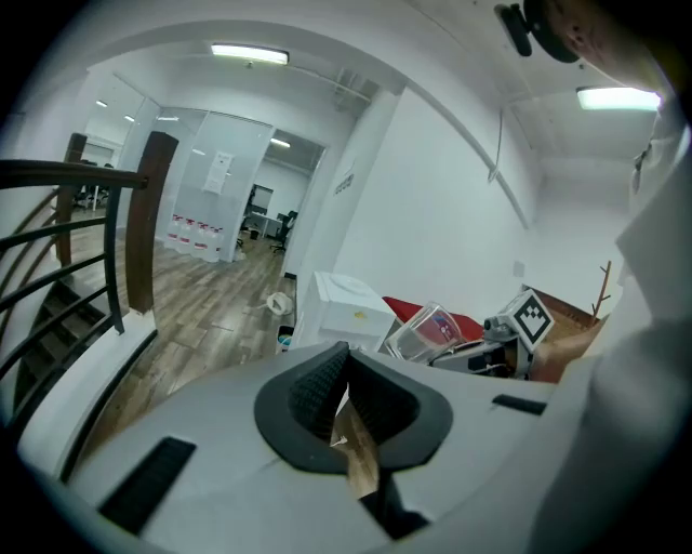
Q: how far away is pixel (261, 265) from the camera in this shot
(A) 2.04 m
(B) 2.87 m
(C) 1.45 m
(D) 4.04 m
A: B
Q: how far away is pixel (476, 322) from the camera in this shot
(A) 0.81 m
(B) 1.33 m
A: B
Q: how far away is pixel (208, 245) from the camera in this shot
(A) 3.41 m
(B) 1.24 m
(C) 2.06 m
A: C
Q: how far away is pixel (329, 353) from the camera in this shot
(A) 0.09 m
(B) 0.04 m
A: A
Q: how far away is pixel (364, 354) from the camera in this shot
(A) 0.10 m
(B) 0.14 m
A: A
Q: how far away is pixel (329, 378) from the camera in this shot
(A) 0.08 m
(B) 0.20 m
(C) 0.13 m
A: A
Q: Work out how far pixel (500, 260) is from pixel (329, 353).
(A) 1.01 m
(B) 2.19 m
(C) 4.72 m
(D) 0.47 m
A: B
